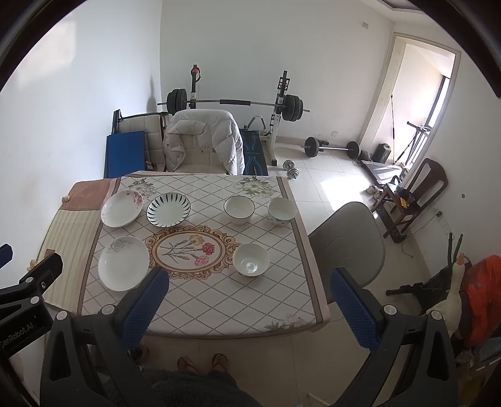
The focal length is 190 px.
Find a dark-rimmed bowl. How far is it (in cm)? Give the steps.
Position in the image: (239, 209)
Edges: (228, 216), (251, 200)
Size in the image = sqrt((251 - 228)^2 + (216 - 200)^2) = 28 px
Real size: about 10.6 cm
Distance = focal length * real size / size in the image = 190 * 10.6 / 28 = 71.9 cm
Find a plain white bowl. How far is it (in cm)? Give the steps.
Position in the image: (251, 259)
Edges: (232, 260), (270, 260)
Size in the image = 270 - 232 = 38 px
Real size: about 12.0 cm
Distance = focal length * real size / size in the image = 190 * 12.0 / 38 = 60.0 cm
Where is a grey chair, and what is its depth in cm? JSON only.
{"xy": [347, 244], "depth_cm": 74.3}
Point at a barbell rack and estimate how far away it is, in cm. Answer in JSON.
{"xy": [234, 102], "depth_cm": 186.4}
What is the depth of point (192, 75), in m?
1.621
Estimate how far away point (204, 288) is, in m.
0.559
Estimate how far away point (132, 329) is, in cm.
7.0
